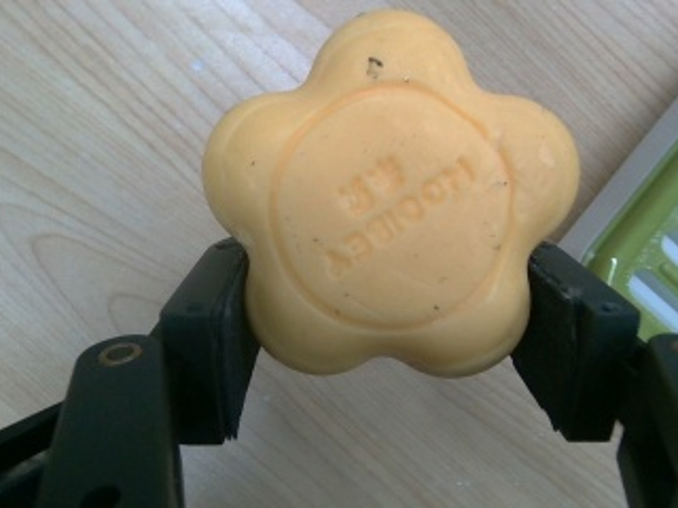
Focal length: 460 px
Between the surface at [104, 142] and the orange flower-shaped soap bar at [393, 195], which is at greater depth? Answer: surface at [104, 142]
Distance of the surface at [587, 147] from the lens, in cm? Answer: 15.4
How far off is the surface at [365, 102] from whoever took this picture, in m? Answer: 0.068
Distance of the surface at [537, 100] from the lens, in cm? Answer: 15.3
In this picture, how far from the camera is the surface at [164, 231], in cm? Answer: 14.9
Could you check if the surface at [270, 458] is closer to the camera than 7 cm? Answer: No.
